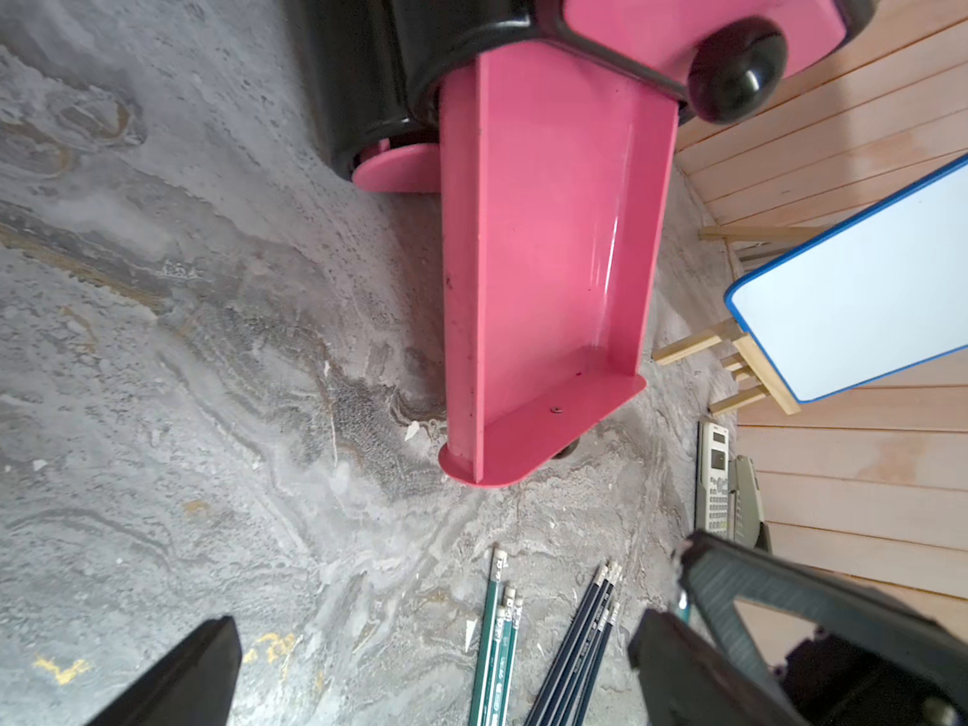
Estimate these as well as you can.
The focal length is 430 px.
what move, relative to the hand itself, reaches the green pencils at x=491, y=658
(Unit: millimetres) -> 35 mm right, 183 mm down and 112 mm forward from the fingertips.
